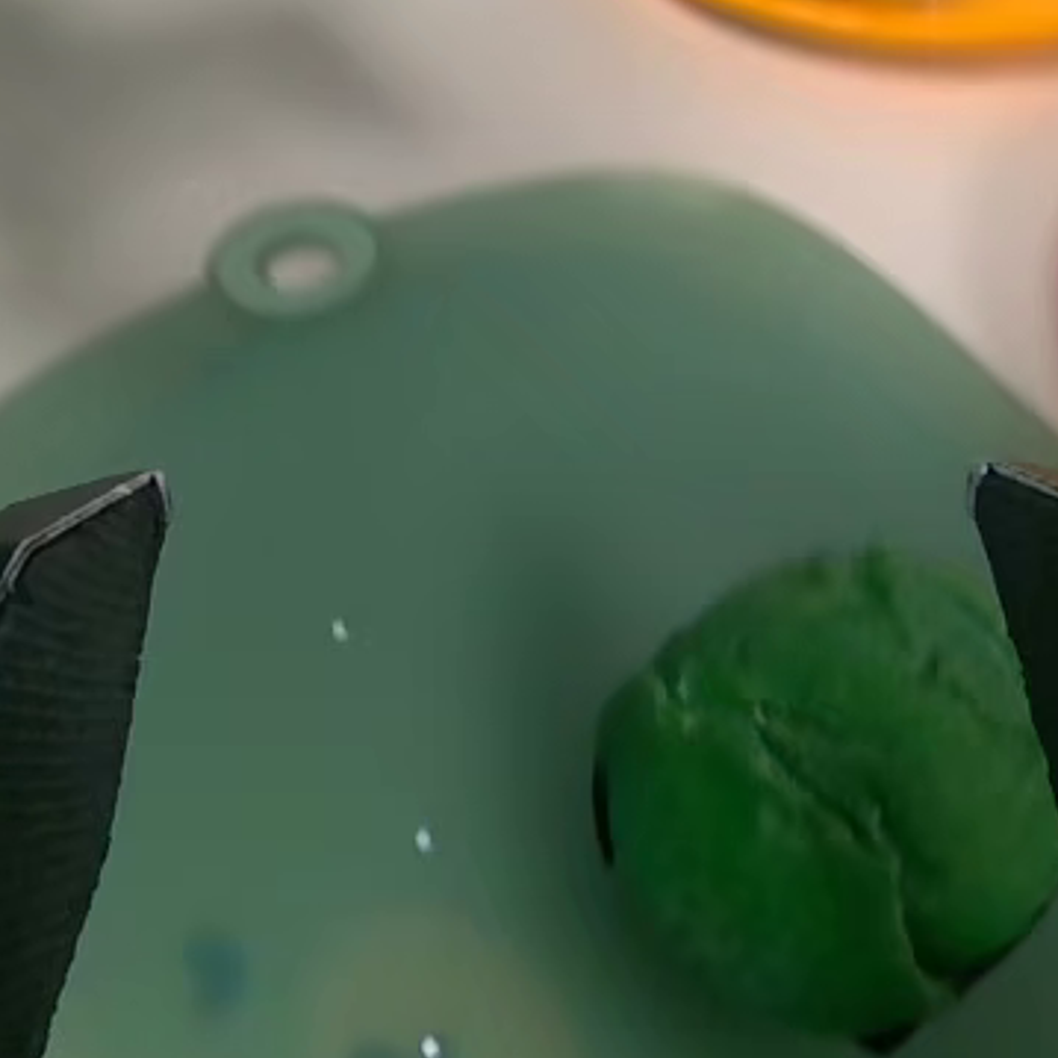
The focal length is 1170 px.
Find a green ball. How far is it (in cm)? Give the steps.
Location: (835, 835)
Opposite edges: (761, 576), (890, 1032)
Size in pixels = √((890 − 761)² + (1032 − 576)²) = 474 px
Actual size ≈ 5.4 cm
Distance = focal length × actual size / size in pixels = 1170 × 5.4 / 474 = 13.3 cm
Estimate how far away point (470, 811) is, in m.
0.181
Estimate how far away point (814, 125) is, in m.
0.278
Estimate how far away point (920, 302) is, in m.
0.240
